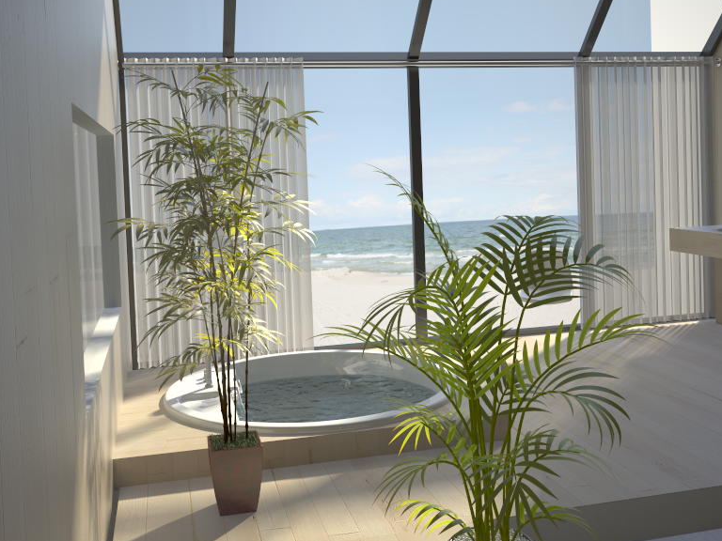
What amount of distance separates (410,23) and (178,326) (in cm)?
1187

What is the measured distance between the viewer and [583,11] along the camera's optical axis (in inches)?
629

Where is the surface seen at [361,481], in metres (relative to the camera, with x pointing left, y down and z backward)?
(0.00, 0.89, -3.62)

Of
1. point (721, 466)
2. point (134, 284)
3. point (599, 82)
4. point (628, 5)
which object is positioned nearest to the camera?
point (721, 466)

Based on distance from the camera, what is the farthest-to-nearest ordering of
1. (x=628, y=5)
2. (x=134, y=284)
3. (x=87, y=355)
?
(x=628, y=5), (x=134, y=284), (x=87, y=355)

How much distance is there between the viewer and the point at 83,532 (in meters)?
2.42

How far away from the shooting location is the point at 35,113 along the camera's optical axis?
1778 millimetres

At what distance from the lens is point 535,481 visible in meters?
2.09

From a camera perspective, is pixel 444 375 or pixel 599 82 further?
pixel 599 82

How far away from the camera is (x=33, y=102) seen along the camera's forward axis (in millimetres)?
1757

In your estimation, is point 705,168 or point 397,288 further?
point 397,288

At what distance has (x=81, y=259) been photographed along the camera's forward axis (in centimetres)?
311

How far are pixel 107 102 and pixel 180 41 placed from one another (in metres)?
11.7

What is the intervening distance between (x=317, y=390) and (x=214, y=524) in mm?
1800

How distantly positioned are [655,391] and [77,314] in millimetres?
3444

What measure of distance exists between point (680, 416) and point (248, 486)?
7.51 feet

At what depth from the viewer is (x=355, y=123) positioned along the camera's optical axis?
16243 mm

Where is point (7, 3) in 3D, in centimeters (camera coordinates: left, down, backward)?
(65, -49, -149)

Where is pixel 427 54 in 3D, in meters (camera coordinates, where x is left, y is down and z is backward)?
(-0.49, -1.59, -6.01)

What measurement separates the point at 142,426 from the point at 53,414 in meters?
2.24

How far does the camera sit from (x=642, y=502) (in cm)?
333

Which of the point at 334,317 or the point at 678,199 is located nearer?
the point at 678,199

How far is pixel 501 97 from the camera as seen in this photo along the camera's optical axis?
16.3 m
